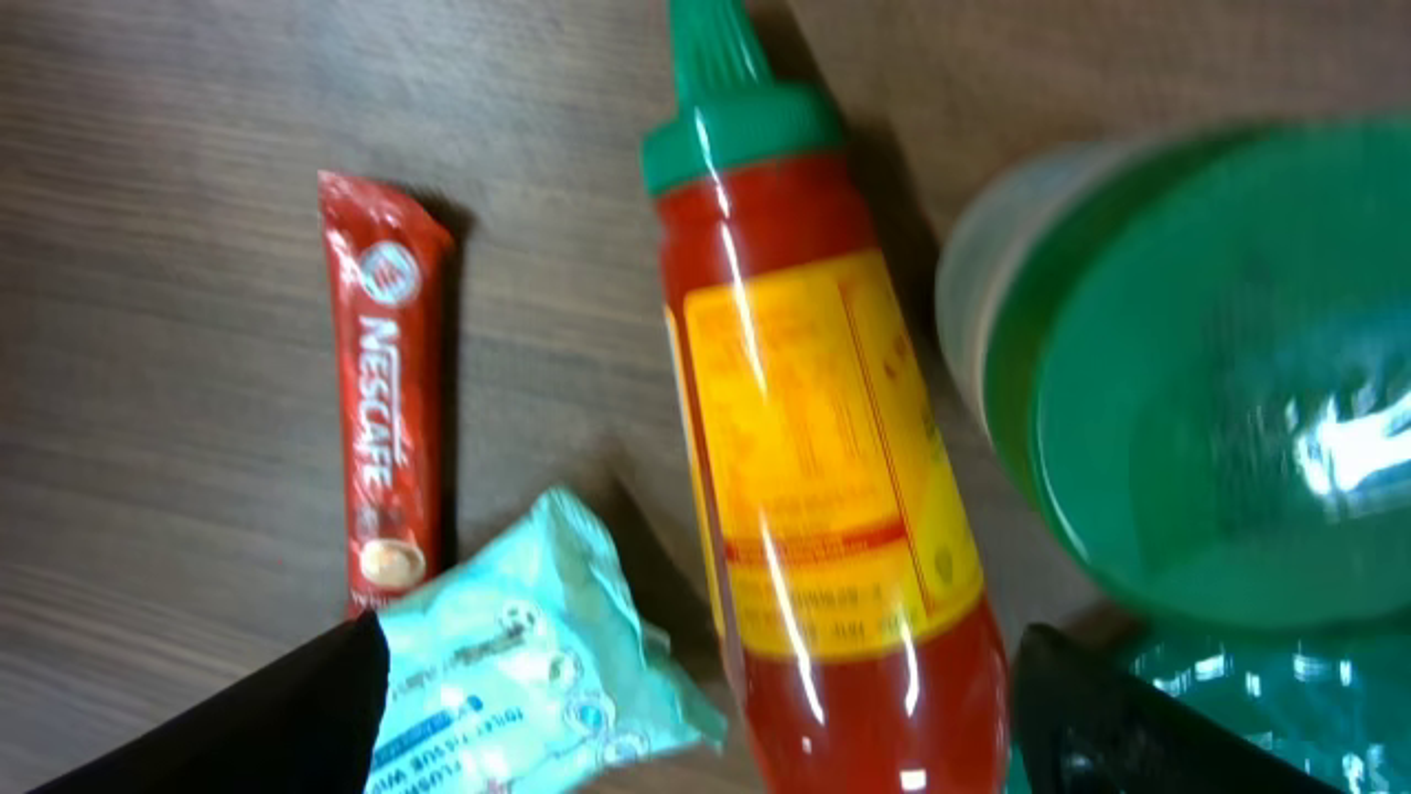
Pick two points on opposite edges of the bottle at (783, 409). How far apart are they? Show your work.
Real span ≈ 4.7 cm
Edge pixels: (689, 436), (918, 372)
Span in pixels = √((918 - 689)² + (436 - 372)²) = 238 px
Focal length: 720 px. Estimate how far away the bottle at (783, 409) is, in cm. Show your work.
Depth = focal length × real span / span in pixels = 720 × 4.7 / 238 = 14.2 cm
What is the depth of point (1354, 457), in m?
0.086
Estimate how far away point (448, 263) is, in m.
0.187
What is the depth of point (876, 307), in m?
0.133
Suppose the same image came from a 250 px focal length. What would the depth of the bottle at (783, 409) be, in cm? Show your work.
Depth = focal length × real span / span in pixels = 250 × 4.7 / 238 = 4.9 cm
